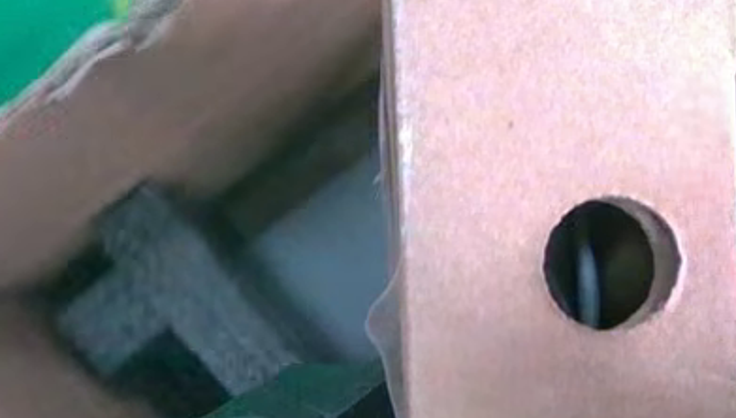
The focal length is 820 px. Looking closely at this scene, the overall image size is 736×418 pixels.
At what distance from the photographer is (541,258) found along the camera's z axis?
112mm

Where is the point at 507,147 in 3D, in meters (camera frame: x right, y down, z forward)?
(0.020, -0.008, 0.114)

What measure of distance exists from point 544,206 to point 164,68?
26.7 centimetres

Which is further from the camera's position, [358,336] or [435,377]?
[358,336]

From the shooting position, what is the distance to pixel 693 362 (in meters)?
0.110

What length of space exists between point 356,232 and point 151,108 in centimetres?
19.8

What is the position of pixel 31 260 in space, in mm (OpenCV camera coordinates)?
(-160, 27, 427)

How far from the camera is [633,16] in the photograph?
117 mm

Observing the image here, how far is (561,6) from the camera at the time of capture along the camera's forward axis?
117 millimetres

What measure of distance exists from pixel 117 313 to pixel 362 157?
0.183 metres

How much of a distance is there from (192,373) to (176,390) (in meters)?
0.014

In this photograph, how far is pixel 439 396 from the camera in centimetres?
11.0

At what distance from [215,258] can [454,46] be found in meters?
0.342

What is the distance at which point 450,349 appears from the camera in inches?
4.35

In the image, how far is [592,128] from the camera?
0.115m

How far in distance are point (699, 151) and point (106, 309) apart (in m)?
0.378

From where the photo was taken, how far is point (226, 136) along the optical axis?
455 mm

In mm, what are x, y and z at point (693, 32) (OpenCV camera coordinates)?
(47, -26, 116)

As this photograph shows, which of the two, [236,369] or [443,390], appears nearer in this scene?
[443,390]

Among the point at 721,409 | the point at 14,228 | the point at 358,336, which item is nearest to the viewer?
the point at 721,409

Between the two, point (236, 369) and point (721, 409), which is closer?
point (721, 409)

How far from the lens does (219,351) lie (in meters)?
0.436

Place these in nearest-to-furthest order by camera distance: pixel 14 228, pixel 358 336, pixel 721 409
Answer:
pixel 721 409 → pixel 14 228 → pixel 358 336
